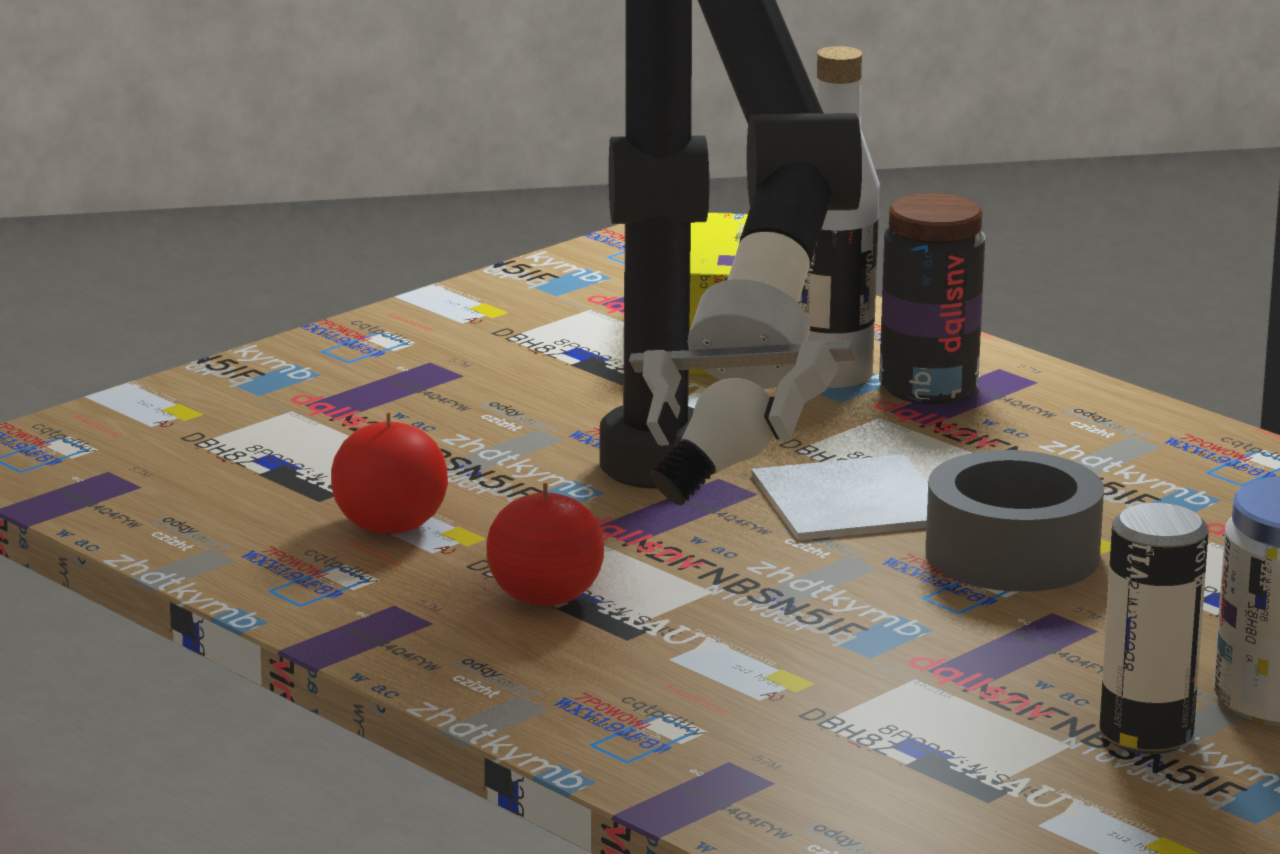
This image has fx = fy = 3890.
Q: depth check: the can at (1153, 627) vs the jar at (932, 298), which is farther
A: jar
Q: Quick one: depth of the tile at (846, 496) in metres? Number only.
A: 2.50
Q: How far is the spot at (866, 239) located from the bulb at (715, 437) in metres? Number only.
A: 0.60
